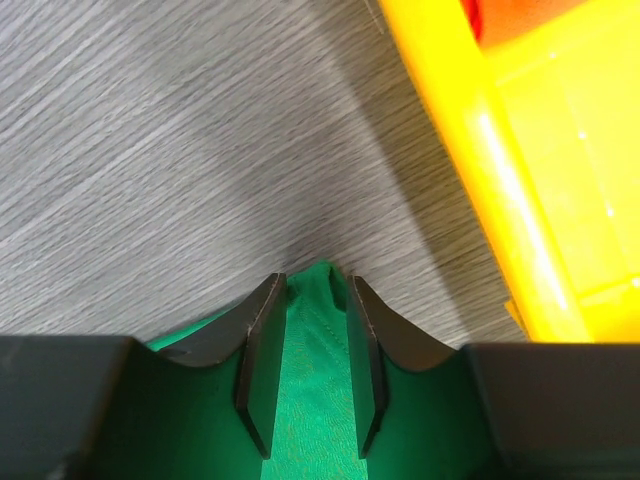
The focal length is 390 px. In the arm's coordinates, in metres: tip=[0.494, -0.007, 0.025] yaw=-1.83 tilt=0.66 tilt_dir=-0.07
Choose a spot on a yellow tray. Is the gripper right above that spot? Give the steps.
Yellow tray: at (534, 112)
Spot straight below the gripper: (316, 282)
Error right in the picture ≈ 0.073 m
Error up in the picture ≈ 0.064 m
Picture right, in the arm's axes = (cos(yaw), sin(yaw)) = (cos(-1.83), sin(-1.83)) = (-0.256, -0.967)
Picture up, in the arm's axes = (-sin(yaw), cos(yaw)) = (0.967, -0.256)
Move = error right * picture right + error up * picture up = 0.073 * (-0.256, -0.967) + 0.064 * (0.967, -0.256) = (0.043, -0.087) m
Target = tip + move = (0.494, -0.007) + (0.043, -0.087) = (0.537, -0.094) m
Length of the move = sqrt(0.043^2 + (-0.087)^2) = 0.097 m
Lined up (within 0.02 m)? 0.097 >= 0.02, so no
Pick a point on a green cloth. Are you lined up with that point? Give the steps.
Green cloth: at (314, 435)
Spot straight below the gripper: (316, 282)
Error right in the picture ≈ -0.002 m
Error up in the picture ≈ -0.074 m
Picture right, in the arm's axes = (cos(yaw), sin(yaw)) = (cos(-1.83), sin(-1.83)) = (-0.256, -0.967)
Picture up, in the arm's axes = (-sin(yaw), cos(yaw)) = (0.967, -0.256)
Move = error right * picture right + error up * picture up = -0.002 * (-0.256, -0.967) + (-0.074) * (0.967, -0.256) = (-0.071, 0.021) m
Target = tip + move = (0.494, -0.007) + (-0.071, 0.021) = (0.423, 0.014) m
Length of the move = sqrt((-0.071)^2 + 0.021^2) = 0.074 m
Lined up (within 0.02 m)? 0.074 >= 0.02, so no
